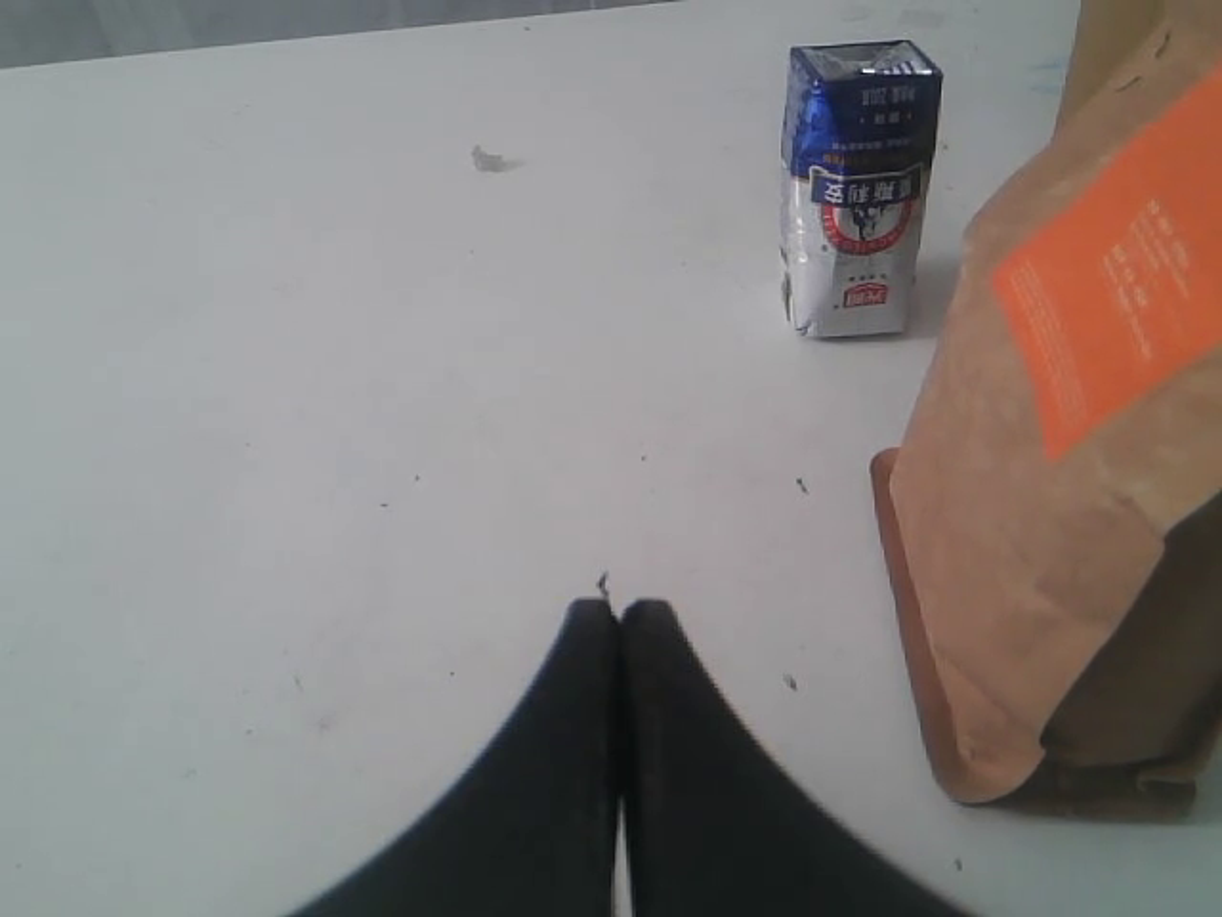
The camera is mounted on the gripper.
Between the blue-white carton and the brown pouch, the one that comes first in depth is the brown pouch.
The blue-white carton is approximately 0.048 meters in width.
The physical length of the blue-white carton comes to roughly 0.104 meters.
